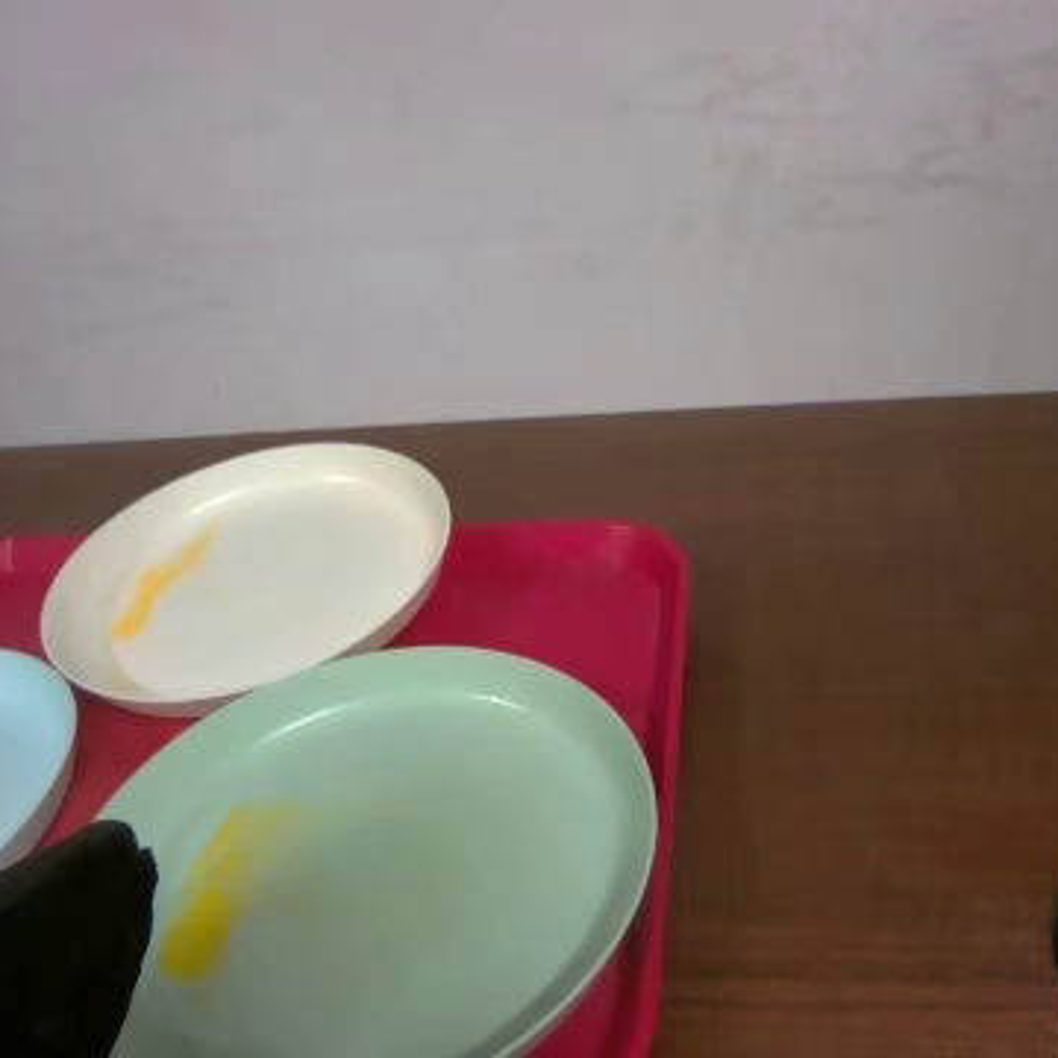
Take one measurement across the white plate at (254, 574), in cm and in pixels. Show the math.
Real size ~ 18.7 cm
Opposite edges: (44, 651), (445, 497)
Size in the image = sqrt((445 - 44)**2 + (651 - 497)**2) = 430 px
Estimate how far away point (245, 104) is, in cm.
55.9
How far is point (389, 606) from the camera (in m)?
0.431
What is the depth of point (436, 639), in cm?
42.5
